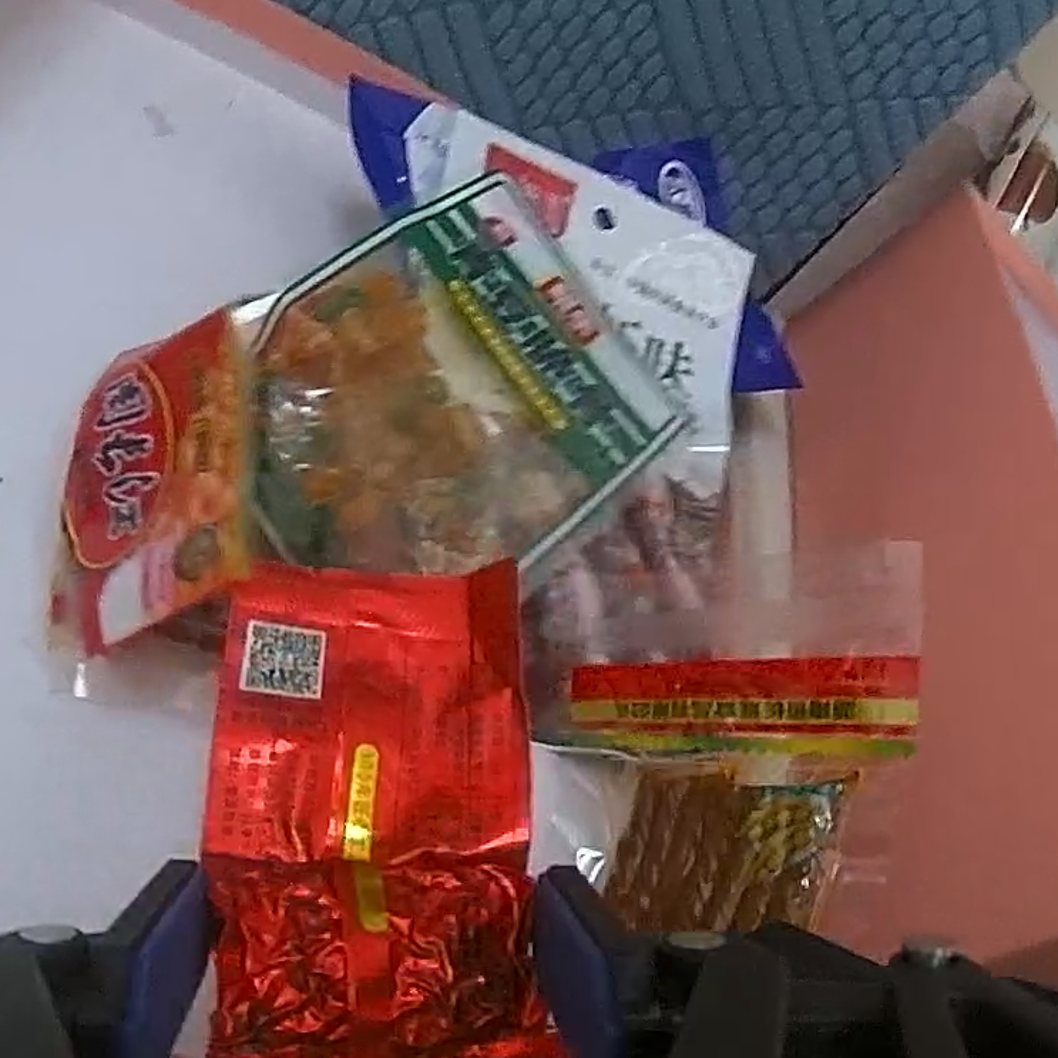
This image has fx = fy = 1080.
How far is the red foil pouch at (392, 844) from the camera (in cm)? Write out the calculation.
Physical size: about 5.0 cm
Edge pixels: (202, 847), (528, 843)
Size in pixels = sqrt((528 - 202)^2 + (847 - 843)^2) = 326 px
Depth = focal length * physical size / size in pixels = 1080 * 5.0 / 326 = 16.6 cm
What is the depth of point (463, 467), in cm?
27.0
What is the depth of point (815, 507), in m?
0.392
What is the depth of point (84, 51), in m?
0.316
